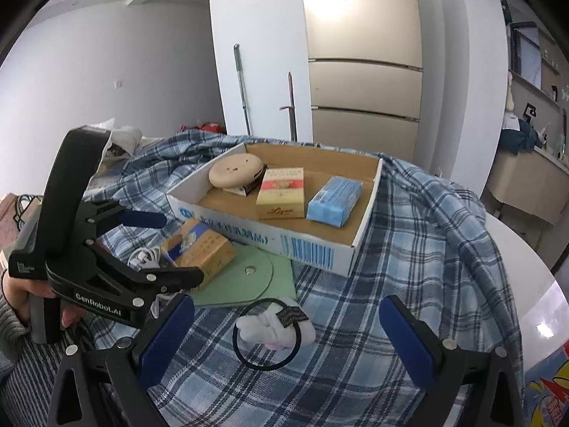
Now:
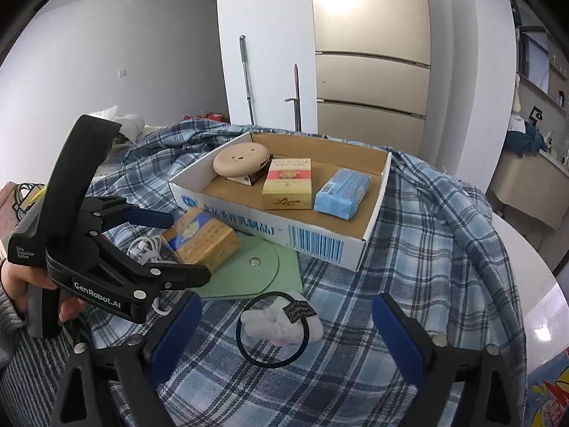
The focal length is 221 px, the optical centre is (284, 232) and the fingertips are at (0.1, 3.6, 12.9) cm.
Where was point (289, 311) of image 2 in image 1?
[282, 316]
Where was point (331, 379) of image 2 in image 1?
[324, 380]
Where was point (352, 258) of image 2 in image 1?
[343, 264]
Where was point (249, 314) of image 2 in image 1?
[244, 320]
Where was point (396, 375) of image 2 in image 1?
[388, 376]
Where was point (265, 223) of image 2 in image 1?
[258, 233]
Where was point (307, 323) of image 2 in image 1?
[299, 328]
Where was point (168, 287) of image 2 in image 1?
[164, 291]
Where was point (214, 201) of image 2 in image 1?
[210, 212]
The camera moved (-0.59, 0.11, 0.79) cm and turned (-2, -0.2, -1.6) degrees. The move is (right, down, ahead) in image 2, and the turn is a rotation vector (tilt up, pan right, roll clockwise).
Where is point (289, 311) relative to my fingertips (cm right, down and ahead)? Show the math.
In image 1: (282, 316)
Lens distortion: small
Without the rotation = (282, 316) rotated by (2, 0.2, 1.6) degrees = (281, 307)
Disparity in x = 281 − 289 = -8 px, too small to triangulate
Estimated depth ≈ 13.9 cm
Right of the camera ≈ 0.3 cm
Down from the camera ≈ 5.2 cm
From the fingertips = (right, down, depth) − fingertips = (0.3, 5.2, 13.9) − (0.1, 3.6, 12.9) = (0.2, 1.6, 1.0) cm
Is that point where the fingertips would close? maybe
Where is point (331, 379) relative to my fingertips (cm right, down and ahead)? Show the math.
In image 1: (324, 380)
Lens distortion: too large to triangulate
Estimated depth ≈ 12.2 cm
Right of the camera ≈ 3.1 cm
Down from the camera ≈ 9.9 cm
From the fingertips = (right, down, depth) − fingertips = (3.1, 9.9, 12.2) − (0.1, 3.6, 12.9) = (3.0, 6.3, -0.7) cm
Is that point where the fingertips would close? no
